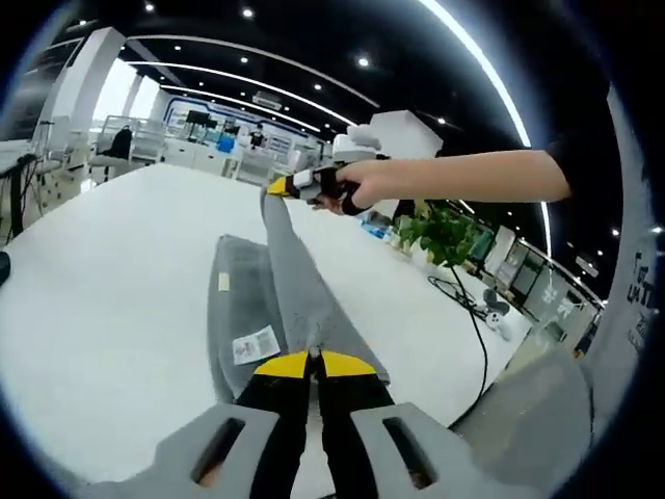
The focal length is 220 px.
* **the grey towel at pixel (244, 312) z-depth:** 0.24 m
* **more distant of the point at (170, 218) / the point at (200, 175):** The point at (200, 175)
* **true distance the grey towel at pixel (244, 312) to the point at (175, 399):** 0.14 m
* **depth at the point at (260, 304):** 0.27 m
* **more distant: the point at (166, 111) or the point at (286, 371):** The point at (166, 111)
* **camera depth of the point at (175, 399):** 0.11 m
* **point-to-point distance the point at (260, 304)–the point at (170, 218):** 0.29 m
